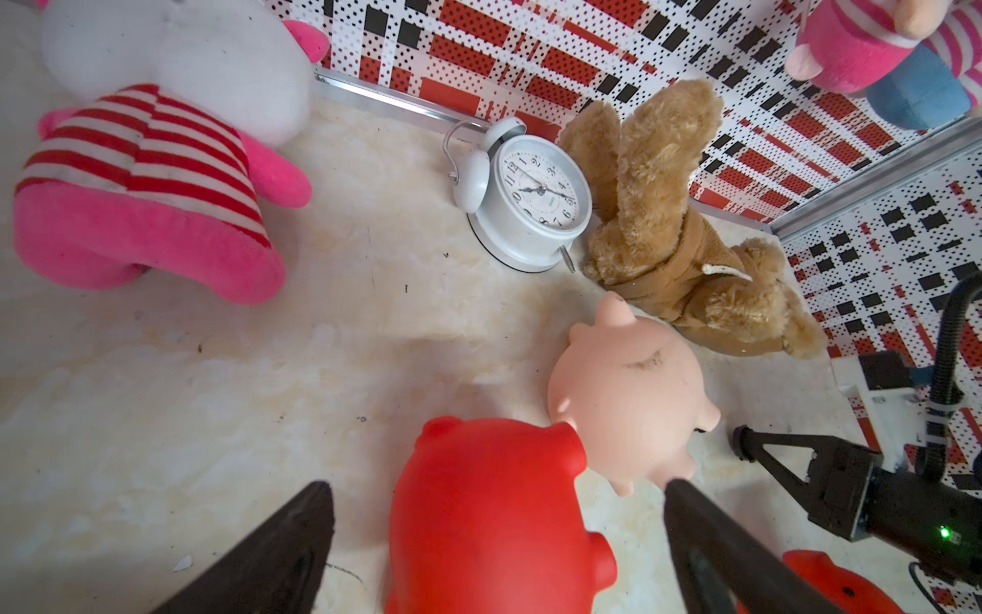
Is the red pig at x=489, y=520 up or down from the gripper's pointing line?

down

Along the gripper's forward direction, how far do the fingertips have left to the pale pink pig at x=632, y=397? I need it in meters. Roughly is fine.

0.11

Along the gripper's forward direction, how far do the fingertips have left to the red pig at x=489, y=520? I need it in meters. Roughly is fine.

0.03

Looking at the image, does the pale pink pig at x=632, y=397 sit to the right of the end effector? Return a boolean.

True

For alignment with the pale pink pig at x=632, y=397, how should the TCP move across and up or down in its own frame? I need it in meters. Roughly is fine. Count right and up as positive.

[0.09, -0.06]

